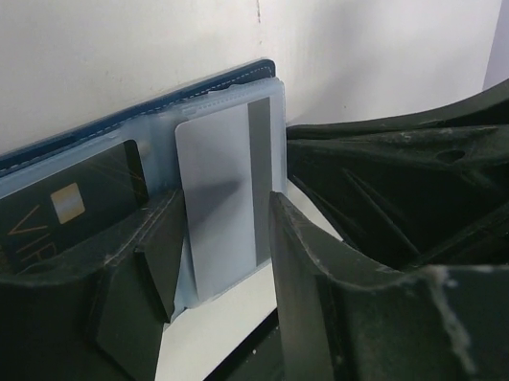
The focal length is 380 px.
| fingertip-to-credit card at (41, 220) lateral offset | left 5.3 cm |
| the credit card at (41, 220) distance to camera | 11.1 cm |
